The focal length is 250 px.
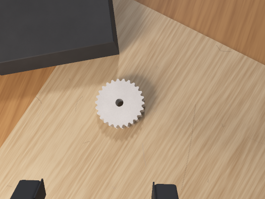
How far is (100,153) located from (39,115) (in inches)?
3.09

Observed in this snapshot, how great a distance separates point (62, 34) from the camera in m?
0.247

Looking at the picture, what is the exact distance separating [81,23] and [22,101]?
10.8cm

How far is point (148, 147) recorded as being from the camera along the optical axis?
24.4cm

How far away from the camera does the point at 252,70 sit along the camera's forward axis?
0.248 meters

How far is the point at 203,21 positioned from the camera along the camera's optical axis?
266mm

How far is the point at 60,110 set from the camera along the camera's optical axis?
0.263 m

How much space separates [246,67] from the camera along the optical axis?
250 mm

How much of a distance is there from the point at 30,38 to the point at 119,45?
9.1 centimetres

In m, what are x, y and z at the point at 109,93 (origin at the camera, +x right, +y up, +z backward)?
(-0.023, 0.006, -0.247)

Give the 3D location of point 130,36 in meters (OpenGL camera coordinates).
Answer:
(-0.002, 0.069, -0.272)

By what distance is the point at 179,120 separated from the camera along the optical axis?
246 mm

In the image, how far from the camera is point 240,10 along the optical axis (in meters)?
0.264

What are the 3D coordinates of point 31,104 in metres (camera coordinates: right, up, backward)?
(-0.110, -0.005, -0.269)

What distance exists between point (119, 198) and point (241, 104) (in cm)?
14.8

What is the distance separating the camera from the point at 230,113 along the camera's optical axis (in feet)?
0.793
